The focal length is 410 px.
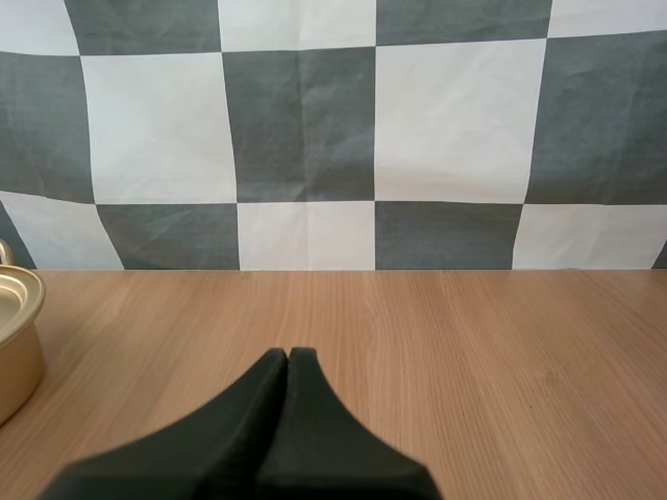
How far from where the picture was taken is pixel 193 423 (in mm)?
70

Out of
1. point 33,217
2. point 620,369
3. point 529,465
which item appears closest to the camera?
point 529,465

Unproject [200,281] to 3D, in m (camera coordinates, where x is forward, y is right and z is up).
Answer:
(0.444, -0.148, -0.031)

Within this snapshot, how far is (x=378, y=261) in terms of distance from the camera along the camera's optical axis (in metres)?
0.461

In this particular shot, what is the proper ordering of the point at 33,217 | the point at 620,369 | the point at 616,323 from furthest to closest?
the point at 33,217, the point at 616,323, the point at 620,369

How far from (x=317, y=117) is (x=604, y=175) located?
0.962ft

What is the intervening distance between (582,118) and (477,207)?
0.410ft

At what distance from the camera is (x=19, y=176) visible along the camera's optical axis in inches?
18.10

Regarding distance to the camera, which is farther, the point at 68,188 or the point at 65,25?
the point at 68,188

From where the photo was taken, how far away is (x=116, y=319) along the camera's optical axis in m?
0.386

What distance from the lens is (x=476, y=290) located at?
418mm

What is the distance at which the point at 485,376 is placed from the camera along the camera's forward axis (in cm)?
31.5

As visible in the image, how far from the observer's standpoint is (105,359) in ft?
1.107

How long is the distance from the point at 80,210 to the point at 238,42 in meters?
0.260

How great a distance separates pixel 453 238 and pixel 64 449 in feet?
1.268

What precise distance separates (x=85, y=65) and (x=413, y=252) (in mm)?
396

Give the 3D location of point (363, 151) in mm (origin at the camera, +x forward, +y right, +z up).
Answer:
(423, 28, 106)

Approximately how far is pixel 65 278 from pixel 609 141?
0.586 m

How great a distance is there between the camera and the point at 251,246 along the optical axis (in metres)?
0.462

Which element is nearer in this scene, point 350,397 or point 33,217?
point 350,397

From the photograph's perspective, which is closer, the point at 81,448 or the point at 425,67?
the point at 81,448

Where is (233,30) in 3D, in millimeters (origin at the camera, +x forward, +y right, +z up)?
(391, -99, 217)

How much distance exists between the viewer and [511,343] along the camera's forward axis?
1.141ft
